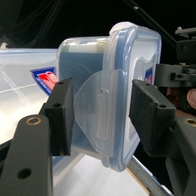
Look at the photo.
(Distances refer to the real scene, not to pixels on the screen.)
Pixel 85,14 and pixel 177,121 are 1438 mm apart.
Pixel 78,84 lies at roughly 141 mm from the camera.
Between pixel 178,75 and pixel 55,131, the nearer to the camera turns out to be pixel 55,131.
When pixel 55,118 and pixel 85,14 are compared by camera distance, the farther is pixel 85,14.
